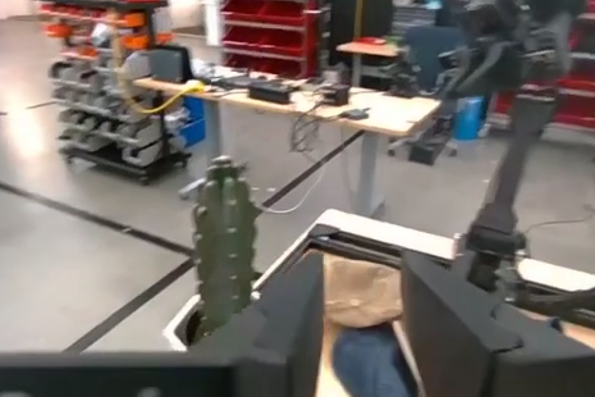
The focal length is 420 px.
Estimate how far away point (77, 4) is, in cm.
271.9
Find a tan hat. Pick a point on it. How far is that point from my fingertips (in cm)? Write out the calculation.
Where the fingertips would meet: at (365, 273), depth ≈ 11.0 cm
Tan hat: at (362, 282), depth ≈ 68.3 cm
Forward = object depth - fingertip depth = 68.3 - 11.0 = 57.3 cm
Right of the fingertips ≈ 4.9 cm
Down from the fingertips ≈ 11.5 cm
Straight-line distance = √(forward² + right² + down²) = √(57.3² + 4.9² + 11.5²) = 58.6 cm
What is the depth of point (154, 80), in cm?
279.1
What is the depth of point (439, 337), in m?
0.080
